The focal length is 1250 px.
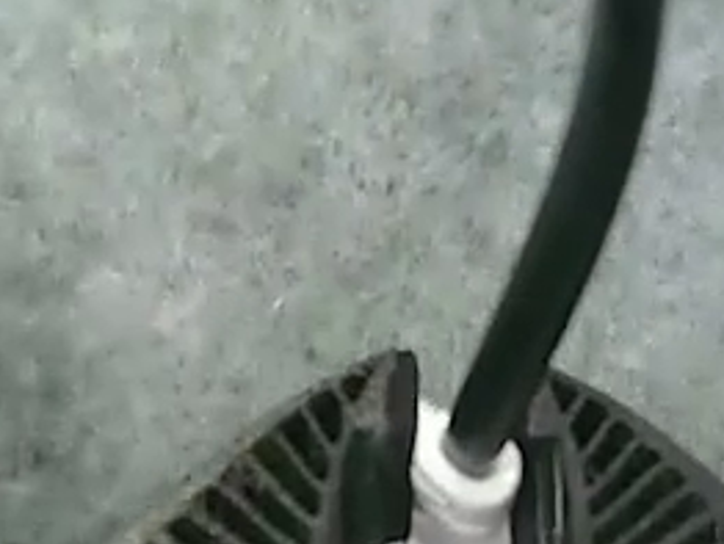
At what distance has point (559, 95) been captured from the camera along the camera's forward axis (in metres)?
0.21

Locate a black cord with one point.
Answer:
(623,62)

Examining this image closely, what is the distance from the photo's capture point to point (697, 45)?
0.22m

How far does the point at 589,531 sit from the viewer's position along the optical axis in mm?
105

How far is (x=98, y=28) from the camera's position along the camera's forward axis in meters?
0.21

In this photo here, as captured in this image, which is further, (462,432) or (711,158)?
(711,158)

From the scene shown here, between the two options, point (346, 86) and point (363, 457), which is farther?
point (346, 86)

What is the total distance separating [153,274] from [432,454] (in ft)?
0.26

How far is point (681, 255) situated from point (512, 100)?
1.50 inches

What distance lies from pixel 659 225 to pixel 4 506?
0.11m

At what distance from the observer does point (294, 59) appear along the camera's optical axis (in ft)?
0.68

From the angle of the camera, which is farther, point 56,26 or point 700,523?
point 56,26

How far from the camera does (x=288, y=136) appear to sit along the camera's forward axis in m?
0.20

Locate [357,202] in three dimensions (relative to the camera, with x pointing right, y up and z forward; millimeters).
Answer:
(-1, 11, 201)

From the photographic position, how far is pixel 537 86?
0.21 meters

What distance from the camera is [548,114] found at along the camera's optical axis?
20.8 cm

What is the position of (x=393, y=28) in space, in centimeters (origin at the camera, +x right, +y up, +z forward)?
(0.5, 4.1, 21.1)

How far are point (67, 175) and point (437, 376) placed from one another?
0.07m
